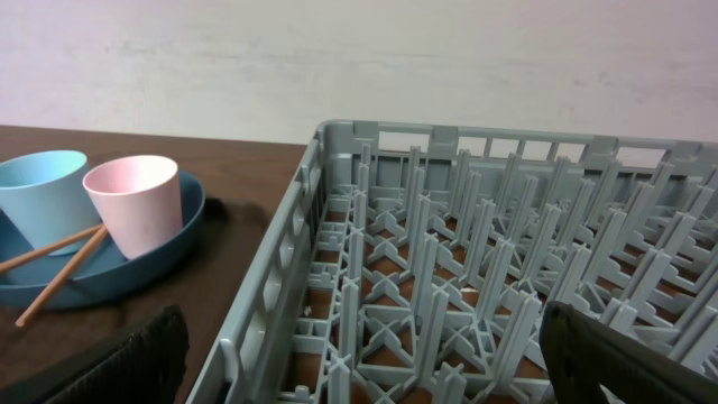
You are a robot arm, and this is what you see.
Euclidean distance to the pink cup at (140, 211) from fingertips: 282 millimetres
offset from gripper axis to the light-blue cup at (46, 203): left: 269 millimetres, down: 61 millimetres
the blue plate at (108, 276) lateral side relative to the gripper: left
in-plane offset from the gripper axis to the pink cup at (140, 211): left: 184 millimetres, down: 65 millimetres
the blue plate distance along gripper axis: 156 millimetres
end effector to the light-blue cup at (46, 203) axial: 209 millimetres
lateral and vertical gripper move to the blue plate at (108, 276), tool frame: left: 192 millimetres, down: 98 millimetres
